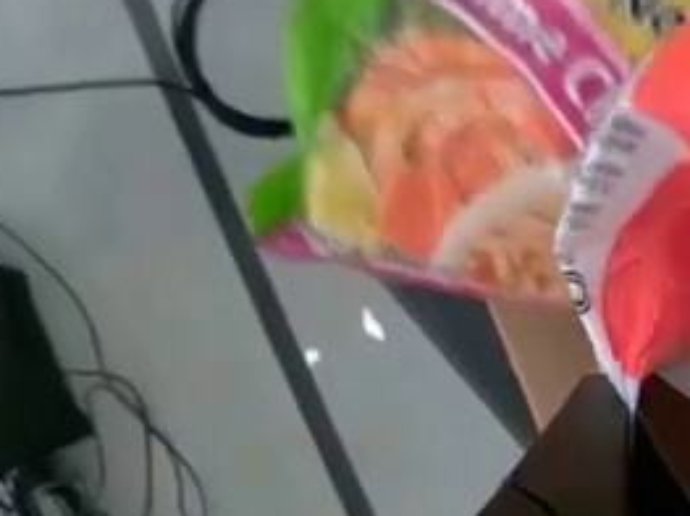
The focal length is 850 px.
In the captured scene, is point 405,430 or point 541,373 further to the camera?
point 405,430

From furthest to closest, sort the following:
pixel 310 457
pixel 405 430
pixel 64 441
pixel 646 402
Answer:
1. pixel 64 441
2. pixel 310 457
3. pixel 405 430
4. pixel 646 402

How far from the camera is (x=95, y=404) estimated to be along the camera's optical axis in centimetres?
212.7

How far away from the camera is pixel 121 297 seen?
1.965m

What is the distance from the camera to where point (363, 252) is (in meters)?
0.167

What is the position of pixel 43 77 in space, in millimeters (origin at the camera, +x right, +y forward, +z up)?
(-625, 1994, 388)

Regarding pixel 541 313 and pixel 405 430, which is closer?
pixel 541 313

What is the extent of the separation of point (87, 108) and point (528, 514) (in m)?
1.943

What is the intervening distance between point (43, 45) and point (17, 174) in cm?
32.3

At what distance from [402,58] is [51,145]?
1981 millimetres

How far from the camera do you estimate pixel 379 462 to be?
1566 mm

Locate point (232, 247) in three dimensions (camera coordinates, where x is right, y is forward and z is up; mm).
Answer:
(-201, 1697, 20)

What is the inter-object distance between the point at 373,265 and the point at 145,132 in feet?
5.538

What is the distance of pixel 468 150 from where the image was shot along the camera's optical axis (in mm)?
161

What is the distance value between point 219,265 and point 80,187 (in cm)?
43.4

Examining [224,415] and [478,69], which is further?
[224,415]

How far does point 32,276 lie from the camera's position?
7.164ft

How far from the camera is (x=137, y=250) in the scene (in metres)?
1.896

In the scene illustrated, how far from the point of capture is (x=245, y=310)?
5.620ft

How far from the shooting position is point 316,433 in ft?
5.440

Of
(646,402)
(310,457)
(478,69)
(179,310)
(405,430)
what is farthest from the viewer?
(179,310)

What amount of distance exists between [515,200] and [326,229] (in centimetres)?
3.7

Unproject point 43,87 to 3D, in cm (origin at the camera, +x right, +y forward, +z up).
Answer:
(-62.6, 199.8, 36.6)
